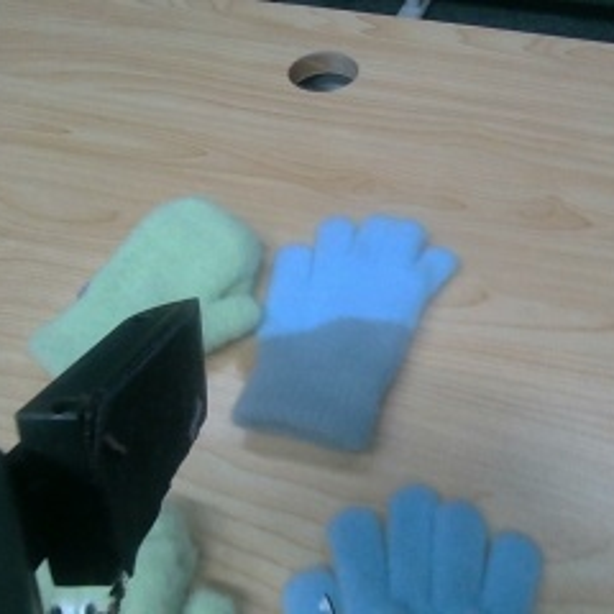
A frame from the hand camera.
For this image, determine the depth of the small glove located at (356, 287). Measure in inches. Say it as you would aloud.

ten inches

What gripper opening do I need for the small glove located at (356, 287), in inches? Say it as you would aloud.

three inches

